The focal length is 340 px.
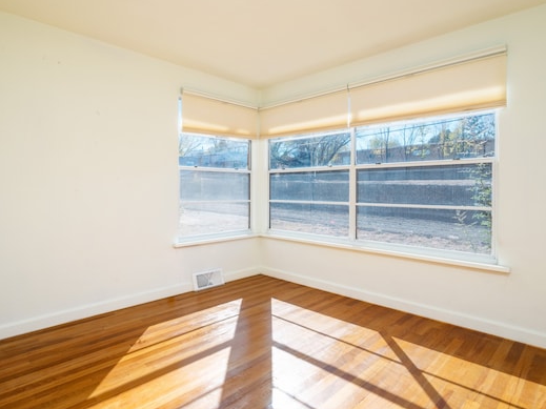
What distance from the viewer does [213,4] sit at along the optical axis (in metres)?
2.59

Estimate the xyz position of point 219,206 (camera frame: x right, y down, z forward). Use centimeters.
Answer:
(-70, 3, 437)

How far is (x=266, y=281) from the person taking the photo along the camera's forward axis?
14.8 ft

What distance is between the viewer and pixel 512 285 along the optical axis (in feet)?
9.61

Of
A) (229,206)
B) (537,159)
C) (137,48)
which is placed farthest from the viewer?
(229,206)

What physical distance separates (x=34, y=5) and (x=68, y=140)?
1.05 metres

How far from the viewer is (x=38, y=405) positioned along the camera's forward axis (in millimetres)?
1882

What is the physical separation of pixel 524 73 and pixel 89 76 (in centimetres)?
370

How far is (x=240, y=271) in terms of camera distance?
458 centimetres

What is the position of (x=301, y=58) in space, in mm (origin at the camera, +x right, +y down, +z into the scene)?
(292, -1554, 3682)

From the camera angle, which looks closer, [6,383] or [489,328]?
[6,383]

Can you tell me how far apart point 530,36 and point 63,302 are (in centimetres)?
450

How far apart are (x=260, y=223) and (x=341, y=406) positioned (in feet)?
10.1

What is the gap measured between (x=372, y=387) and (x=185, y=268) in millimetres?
2437

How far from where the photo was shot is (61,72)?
2921mm

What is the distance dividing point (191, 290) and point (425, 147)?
2.93 meters

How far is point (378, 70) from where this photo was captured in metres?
3.65

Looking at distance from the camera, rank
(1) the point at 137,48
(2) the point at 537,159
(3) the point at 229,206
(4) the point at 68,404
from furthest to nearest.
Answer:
1. (3) the point at 229,206
2. (1) the point at 137,48
3. (2) the point at 537,159
4. (4) the point at 68,404

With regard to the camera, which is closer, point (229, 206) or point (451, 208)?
point (451, 208)

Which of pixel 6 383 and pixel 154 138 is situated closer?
pixel 6 383

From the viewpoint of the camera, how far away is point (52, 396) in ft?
6.45

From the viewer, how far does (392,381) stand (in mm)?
2266

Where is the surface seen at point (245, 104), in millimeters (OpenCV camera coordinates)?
(-372, -1317, 4517)
